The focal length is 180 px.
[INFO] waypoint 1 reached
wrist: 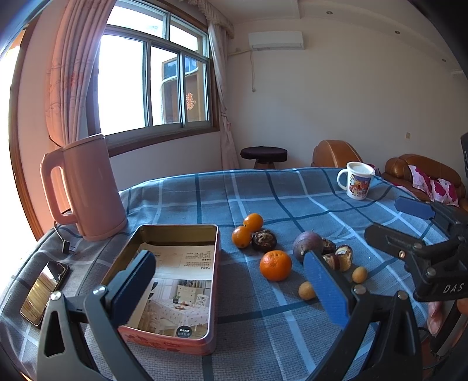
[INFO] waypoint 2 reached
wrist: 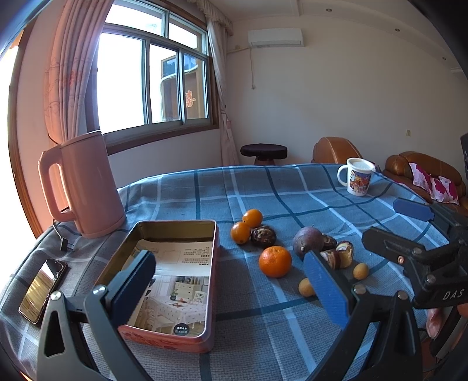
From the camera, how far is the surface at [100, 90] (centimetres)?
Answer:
Its depth is about 82.7 cm.
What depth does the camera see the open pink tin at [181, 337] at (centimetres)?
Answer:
About 11.8 cm from the camera.
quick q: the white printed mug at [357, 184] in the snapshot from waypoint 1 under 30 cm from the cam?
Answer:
no
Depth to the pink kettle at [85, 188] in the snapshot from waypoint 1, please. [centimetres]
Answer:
Maybe 29.1 cm.
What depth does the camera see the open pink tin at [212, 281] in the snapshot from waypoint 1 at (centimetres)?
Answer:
Roughly 18.8 cm.
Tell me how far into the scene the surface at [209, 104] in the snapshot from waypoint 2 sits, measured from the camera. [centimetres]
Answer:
About 214.3 cm.
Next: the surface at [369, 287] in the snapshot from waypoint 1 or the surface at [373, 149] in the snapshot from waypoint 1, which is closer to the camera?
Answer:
Looks like the surface at [369, 287] in the snapshot from waypoint 1.
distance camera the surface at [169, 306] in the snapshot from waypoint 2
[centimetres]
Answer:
Somewhere near 19.1 cm.
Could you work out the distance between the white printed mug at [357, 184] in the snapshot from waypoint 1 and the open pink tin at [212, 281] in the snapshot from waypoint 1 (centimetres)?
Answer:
That's roughly 49.4 cm.
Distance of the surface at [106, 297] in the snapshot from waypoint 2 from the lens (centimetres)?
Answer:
The depth is 6.1 cm.
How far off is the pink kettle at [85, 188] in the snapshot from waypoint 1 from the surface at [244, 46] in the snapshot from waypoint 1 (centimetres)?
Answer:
286.9 cm or so.
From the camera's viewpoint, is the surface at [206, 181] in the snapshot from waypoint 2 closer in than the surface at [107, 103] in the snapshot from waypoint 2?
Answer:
yes
